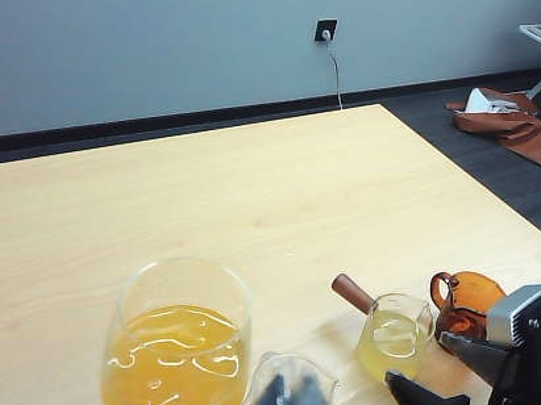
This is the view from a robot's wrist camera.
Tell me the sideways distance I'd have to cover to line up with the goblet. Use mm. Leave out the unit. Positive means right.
-75
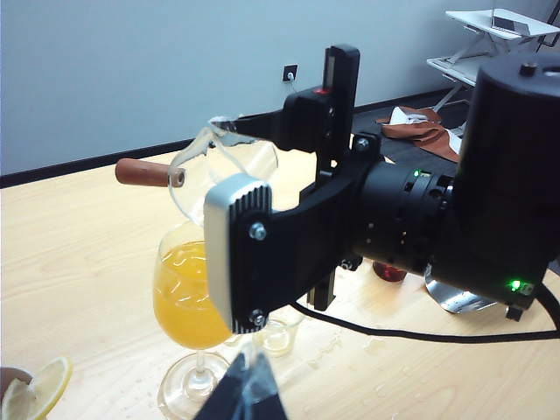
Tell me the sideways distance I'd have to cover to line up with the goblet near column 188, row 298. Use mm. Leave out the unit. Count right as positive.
-63
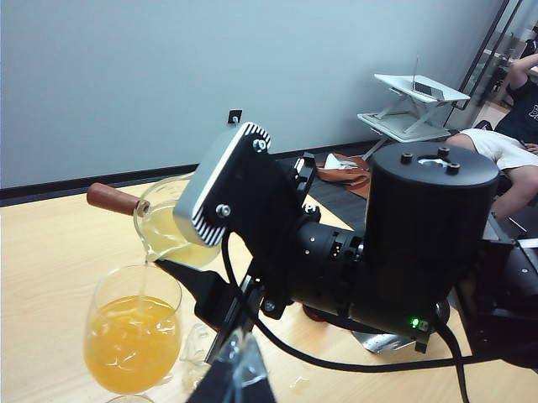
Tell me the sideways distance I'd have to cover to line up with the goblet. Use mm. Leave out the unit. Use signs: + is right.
-98
